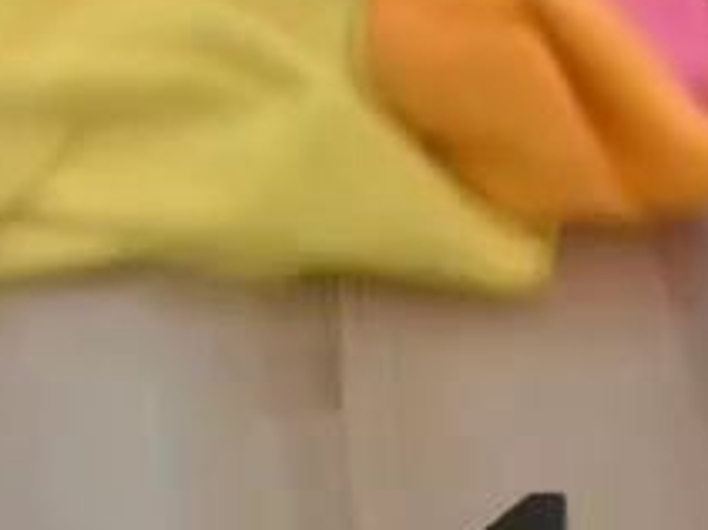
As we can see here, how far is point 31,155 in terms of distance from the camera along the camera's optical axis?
0.315 meters

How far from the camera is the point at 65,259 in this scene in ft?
1.052

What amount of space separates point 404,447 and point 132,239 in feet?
0.307

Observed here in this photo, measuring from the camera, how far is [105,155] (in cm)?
32.1

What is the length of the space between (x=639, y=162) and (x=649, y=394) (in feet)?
0.241

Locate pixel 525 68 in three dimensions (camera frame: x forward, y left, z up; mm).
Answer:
(313, -49, 56)

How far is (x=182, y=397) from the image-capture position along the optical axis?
1.008 feet

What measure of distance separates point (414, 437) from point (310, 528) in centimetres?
4.0

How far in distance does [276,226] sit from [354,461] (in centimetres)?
7.0

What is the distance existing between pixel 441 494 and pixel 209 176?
0.109m

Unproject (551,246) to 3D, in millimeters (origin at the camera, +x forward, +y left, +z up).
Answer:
(350, -64, 6)

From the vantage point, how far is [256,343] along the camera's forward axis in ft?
1.057

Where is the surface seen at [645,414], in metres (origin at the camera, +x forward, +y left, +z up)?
(0.325, -0.089, -0.046)

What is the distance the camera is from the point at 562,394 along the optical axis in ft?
1.071

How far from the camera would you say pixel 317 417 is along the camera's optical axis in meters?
0.309

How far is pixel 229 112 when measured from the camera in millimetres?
322

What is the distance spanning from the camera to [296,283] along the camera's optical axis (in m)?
0.338

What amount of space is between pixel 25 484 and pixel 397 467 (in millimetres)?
91
